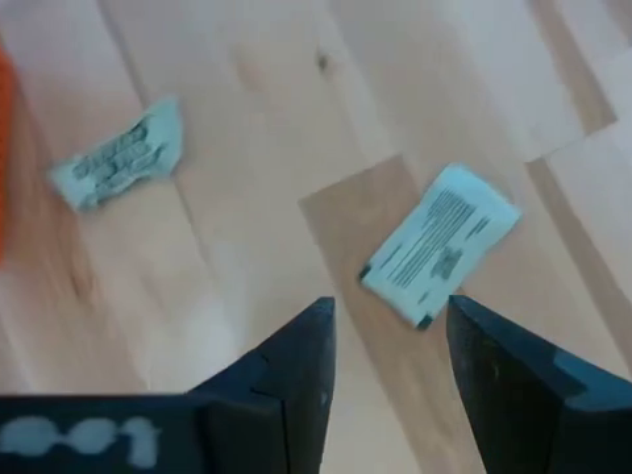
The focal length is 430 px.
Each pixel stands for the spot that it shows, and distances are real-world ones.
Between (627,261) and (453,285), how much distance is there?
0.071 m

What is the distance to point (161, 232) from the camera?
0.183m

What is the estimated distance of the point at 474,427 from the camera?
3.38 inches

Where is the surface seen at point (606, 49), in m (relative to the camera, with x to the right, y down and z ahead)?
(0.122, -0.079, 0.167)

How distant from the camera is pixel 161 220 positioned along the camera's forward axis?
0.183 meters

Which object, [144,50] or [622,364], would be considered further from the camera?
[144,50]

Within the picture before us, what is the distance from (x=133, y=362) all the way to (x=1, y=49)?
149 millimetres

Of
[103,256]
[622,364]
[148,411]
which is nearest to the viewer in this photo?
[148,411]

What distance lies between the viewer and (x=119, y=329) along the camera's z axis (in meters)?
0.181

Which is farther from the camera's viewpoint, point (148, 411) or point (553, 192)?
point (553, 192)

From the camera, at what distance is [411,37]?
178 mm

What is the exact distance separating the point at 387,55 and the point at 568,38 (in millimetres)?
76

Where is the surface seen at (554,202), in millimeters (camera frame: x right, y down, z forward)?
(97, -14, 164)

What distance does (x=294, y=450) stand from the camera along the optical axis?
0.063 meters

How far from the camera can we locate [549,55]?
6.68 inches

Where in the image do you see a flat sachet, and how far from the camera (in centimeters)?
(440, 242), 16.6 centimeters

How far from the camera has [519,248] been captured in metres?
0.164

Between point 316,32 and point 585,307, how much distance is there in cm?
15.9
